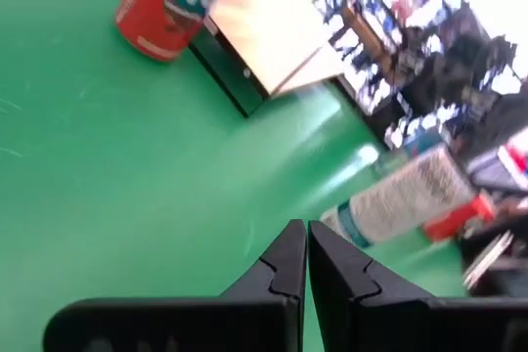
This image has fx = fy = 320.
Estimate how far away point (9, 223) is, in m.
0.164
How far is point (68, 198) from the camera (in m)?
0.194
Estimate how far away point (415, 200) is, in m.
0.289
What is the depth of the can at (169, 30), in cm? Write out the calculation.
True size: about 7.2 cm
Endpoints: (119, 30), (198, 30)
Size in pixels = 198 - 119 = 79 px
Distance = focal length * true size / size in pixels = 320 * 7.2 / 79 = 29.2 cm
